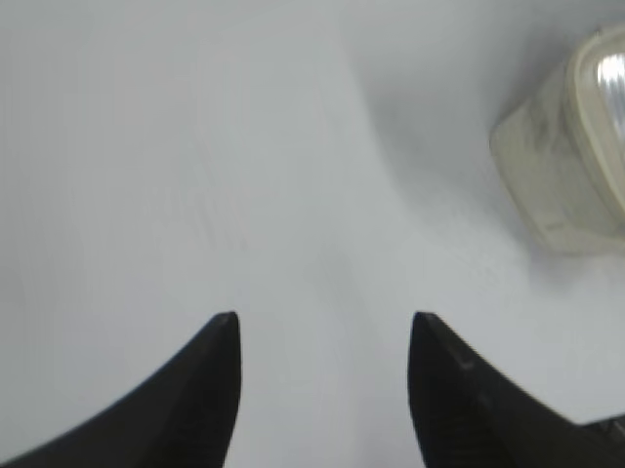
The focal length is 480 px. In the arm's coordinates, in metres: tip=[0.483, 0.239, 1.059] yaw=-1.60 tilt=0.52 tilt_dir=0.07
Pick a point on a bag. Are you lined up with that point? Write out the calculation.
Bag: pixel (562, 167)
Spot straight below the gripper: (336, 312)
Error right in the picture ≈ 0.143 m
Error up in the picture ≈ 0.097 m
Picture right, in the arm's axes = (cos(yaw), sin(yaw)) = (cos(-1.60), sin(-1.60)) = (-0.029, -1.000)
Picture up, in the arm's axes = (-sin(yaw), cos(yaw)) = (1.000, -0.029)
Move = error right × picture right + error up × picture up = 0.143 × (-0.029, -1.000) + 0.097 × (1.000, -0.029) = (0.093, -0.146) m
New position = tip + move = (0.483, 0.239) + (0.093, -0.146) = (0.576, 0.093) m
Distance to move = √(0.093² + (-0.146)²) = 0.173 m
Lined up (within 0.02 m)? 0.173 ≥ 0.02, so no
